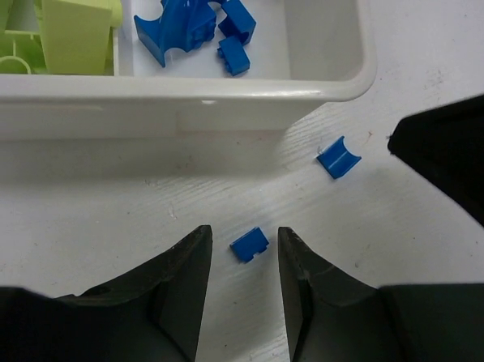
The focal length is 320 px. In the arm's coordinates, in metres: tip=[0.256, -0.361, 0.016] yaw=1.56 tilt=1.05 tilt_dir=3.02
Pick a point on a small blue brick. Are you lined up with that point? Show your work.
Small blue brick: at (253, 243)
Where the gripper would land if lowered vertically: (247, 233)
Error right in the image ≈ 0.002 m
Error up in the image ≈ -0.005 m
Image right, in the arm's axes = (cos(yaw), sin(yaw)) = (cos(1.56), sin(1.56)) = (0.011, 1.000)
Image up, in the arm's axes = (-sin(yaw), cos(yaw)) = (-1.000, 0.011)
Move = error right × image right + error up × image up = 0.002 × (0.011, 1.000) + (-0.005) × (-1.000, 0.011) = (0.005, 0.002) m
Goal = tip + move = (0.256, -0.361) + (0.005, 0.002) = (0.261, -0.359) m
Length of the move = √(0.005² + 0.002²) = 0.005 m
Lined up (within 0.02 m)? 0.005 < 0.02, so yes
